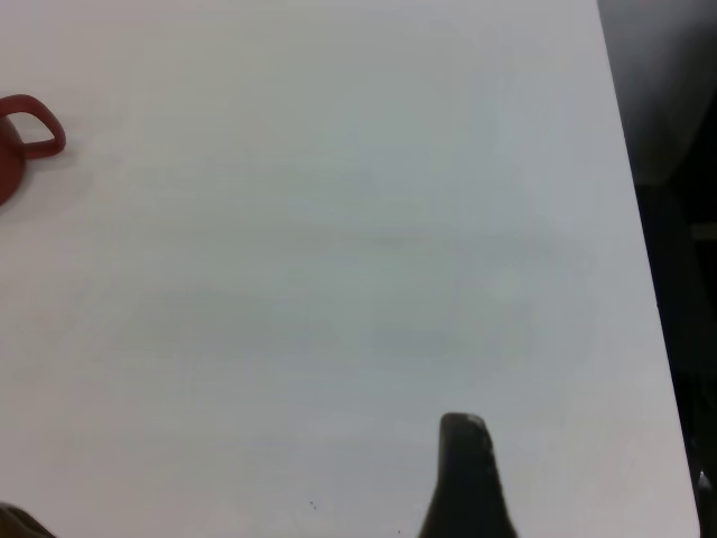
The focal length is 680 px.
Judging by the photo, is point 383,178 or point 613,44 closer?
point 383,178

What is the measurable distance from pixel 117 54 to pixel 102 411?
1.106 ft

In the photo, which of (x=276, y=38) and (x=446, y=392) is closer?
(x=446, y=392)

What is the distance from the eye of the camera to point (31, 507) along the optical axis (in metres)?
0.441

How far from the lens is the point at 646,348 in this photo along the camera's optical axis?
49.5 centimetres

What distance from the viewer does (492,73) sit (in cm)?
61.9

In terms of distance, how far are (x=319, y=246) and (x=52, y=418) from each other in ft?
0.740

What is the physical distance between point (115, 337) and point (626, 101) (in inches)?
35.27

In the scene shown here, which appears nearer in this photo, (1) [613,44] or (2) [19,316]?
(2) [19,316]

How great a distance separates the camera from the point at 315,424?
467mm

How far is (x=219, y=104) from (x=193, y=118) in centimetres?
2.6

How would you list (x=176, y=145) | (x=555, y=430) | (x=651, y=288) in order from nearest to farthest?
1. (x=555, y=430)
2. (x=651, y=288)
3. (x=176, y=145)

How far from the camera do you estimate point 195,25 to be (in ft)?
2.119

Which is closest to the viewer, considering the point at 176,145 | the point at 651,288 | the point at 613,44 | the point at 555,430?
the point at 555,430

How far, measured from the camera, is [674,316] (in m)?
0.741

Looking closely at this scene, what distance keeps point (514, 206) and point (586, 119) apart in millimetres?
115

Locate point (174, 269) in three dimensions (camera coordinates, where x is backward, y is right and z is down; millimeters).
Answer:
(-523, -136, -4)

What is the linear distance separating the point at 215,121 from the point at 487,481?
1.754 feet

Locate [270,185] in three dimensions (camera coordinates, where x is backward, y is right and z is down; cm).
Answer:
(-56.1, -6.7, -7.4)

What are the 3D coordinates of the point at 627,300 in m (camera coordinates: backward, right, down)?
(-0.513, 0.206, 0.020)

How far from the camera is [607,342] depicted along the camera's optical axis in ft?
1.630

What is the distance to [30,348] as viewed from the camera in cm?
49.2

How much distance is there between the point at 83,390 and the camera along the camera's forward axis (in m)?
0.478
